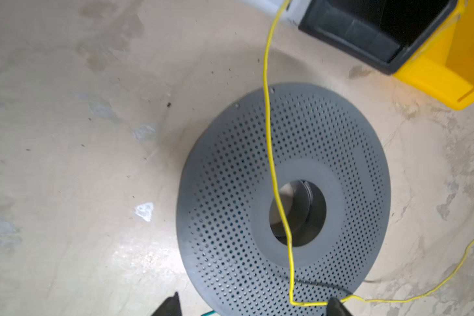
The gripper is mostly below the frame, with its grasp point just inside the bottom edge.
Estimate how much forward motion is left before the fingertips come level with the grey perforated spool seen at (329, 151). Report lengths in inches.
about 4.6 in
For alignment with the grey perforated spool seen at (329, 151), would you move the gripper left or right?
right
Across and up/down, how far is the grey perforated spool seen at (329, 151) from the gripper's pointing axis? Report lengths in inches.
2.6 in to the right / 1.2 in up
